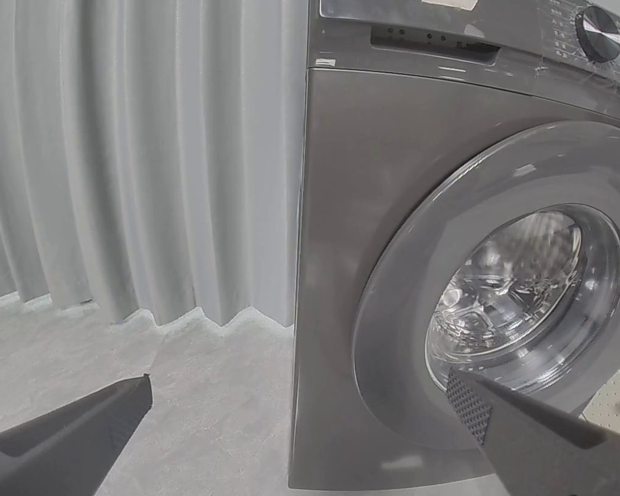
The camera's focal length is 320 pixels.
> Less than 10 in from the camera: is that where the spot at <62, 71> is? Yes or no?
No.
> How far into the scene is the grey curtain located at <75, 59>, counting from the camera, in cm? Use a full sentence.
The z-distance from the camera to the grey curtain located at <75, 59> is 59.8 cm.
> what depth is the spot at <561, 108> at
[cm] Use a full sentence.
The spot at <561, 108> appears at a camera distance of 24.8 cm.
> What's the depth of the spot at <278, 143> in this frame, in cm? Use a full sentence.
In camera coordinates, the spot at <278, 143> has a depth of 76.5 cm.
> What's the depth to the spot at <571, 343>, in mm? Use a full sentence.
The range from the camera to the spot at <571, 343> is 391 mm.
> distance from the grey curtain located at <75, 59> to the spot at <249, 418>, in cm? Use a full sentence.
The distance separating the grey curtain located at <75, 59> and the spot at <249, 418> is roughly 100.5 cm.
